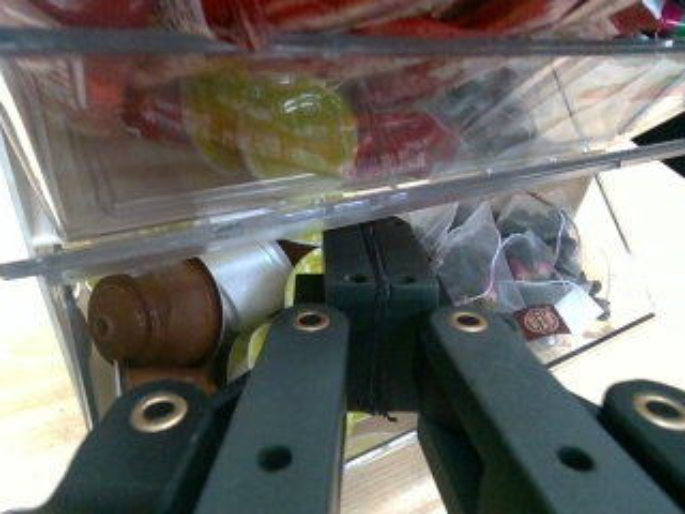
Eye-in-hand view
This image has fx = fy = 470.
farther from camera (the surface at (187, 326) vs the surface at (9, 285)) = The surface at (9, 285)
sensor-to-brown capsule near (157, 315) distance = 0.164m
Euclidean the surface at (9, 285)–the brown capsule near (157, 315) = 0.148m
